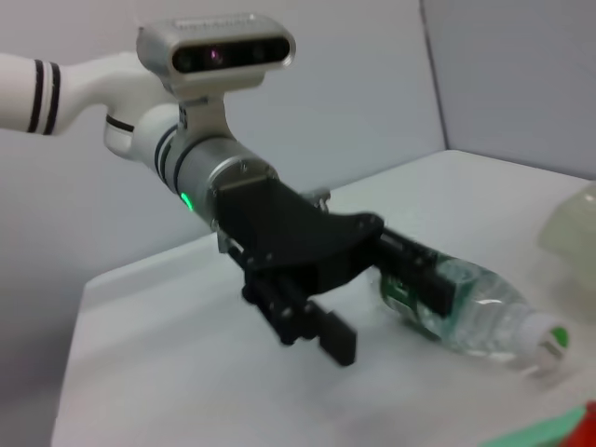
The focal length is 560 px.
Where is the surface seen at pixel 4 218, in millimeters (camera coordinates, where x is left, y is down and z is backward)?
(401, -9, -761)

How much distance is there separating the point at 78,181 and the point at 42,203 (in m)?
0.06

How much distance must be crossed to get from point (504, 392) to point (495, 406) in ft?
0.05

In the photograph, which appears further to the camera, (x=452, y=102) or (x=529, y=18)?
(x=452, y=102)

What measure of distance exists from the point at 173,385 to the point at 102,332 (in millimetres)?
181

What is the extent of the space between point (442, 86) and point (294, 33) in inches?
9.69

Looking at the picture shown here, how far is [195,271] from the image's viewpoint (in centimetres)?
72.1

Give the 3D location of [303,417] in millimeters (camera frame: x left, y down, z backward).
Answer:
(1, 135, -398)

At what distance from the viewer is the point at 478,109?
817 millimetres

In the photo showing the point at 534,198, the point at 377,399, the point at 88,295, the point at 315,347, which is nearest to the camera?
the point at 377,399

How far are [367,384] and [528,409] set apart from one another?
0.368 feet

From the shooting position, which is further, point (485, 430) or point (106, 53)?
point (106, 53)

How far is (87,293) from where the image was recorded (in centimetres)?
75.9

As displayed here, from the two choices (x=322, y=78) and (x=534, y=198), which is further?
(x=322, y=78)

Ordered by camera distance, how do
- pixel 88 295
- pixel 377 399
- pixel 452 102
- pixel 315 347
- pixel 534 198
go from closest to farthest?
pixel 377 399, pixel 315 347, pixel 534 198, pixel 88 295, pixel 452 102

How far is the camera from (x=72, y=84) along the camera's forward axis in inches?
16.76

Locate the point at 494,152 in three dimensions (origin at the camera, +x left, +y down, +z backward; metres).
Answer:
(-0.274, -0.104, -0.814)

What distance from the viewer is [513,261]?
0.52m

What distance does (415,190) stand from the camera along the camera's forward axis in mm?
784

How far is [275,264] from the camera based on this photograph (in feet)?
0.93

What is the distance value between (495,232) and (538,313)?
0.790ft

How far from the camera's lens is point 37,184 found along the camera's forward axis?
0.76 m

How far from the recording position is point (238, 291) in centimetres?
62.8
